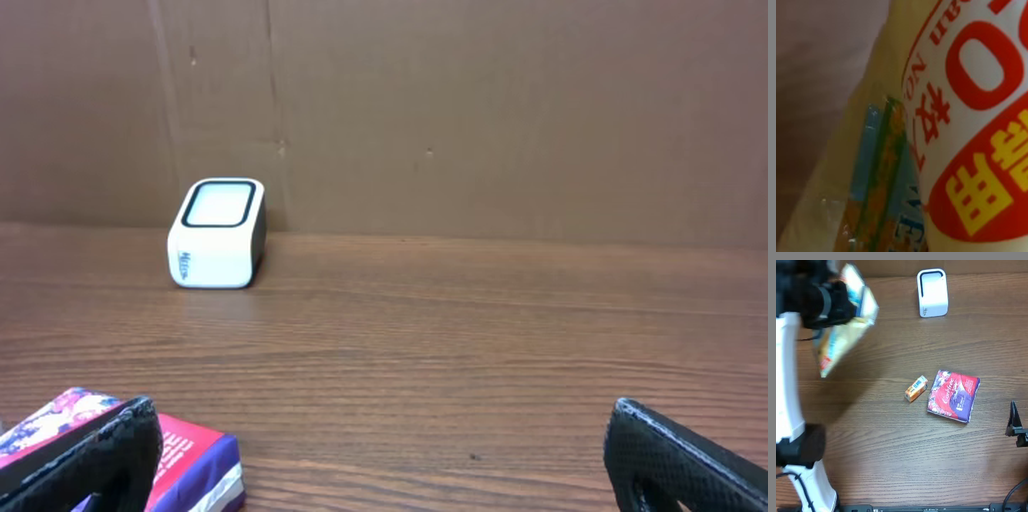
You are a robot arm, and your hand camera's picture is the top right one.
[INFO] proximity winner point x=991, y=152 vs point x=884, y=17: point x=991, y=152
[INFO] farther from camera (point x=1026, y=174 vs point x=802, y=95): point x=802, y=95
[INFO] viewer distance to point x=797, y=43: 15.8in
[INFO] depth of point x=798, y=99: 15.8in
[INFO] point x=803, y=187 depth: 15.8in
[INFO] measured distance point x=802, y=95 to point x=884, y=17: 4.1in
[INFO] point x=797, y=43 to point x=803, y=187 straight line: 5.1in
